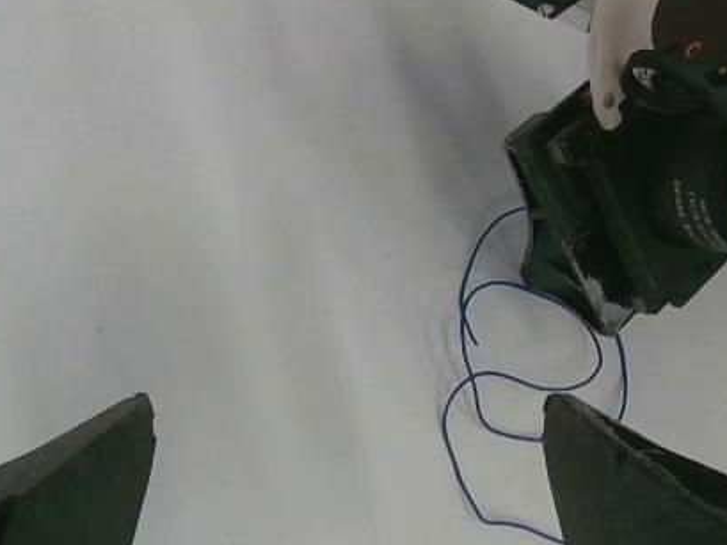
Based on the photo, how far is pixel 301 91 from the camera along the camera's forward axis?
38.2 centimetres

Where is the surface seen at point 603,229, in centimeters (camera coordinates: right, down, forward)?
(9.9, -1.7, 28.9)

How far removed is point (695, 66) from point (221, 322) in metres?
0.239

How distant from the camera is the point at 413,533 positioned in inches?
13.36

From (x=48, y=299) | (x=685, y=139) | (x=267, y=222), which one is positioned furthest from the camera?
(x=267, y=222)

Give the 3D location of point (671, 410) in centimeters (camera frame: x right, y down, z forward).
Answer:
(17.0, 7.7, 38.1)

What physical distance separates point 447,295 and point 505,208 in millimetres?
61

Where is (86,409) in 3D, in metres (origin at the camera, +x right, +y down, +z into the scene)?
(-0.132, 0.065, 0.324)

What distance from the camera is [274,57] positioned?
383 millimetres

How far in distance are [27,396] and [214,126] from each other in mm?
164

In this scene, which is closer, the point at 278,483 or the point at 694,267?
the point at 694,267

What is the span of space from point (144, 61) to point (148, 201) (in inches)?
3.02

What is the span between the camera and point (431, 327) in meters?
0.365

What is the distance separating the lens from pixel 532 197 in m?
0.297

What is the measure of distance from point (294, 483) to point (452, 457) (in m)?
0.082

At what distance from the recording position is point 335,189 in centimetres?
37.3

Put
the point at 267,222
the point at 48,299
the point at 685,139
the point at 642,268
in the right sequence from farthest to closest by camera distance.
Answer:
the point at 267,222 → the point at 48,299 → the point at 642,268 → the point at 685,139

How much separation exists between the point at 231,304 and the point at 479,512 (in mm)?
165

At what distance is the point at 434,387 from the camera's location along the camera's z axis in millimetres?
358

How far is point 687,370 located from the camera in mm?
388

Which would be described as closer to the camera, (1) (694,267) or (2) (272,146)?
(1) (694,267)

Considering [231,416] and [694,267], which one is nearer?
[694,267]

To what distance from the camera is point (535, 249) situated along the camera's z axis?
337mm
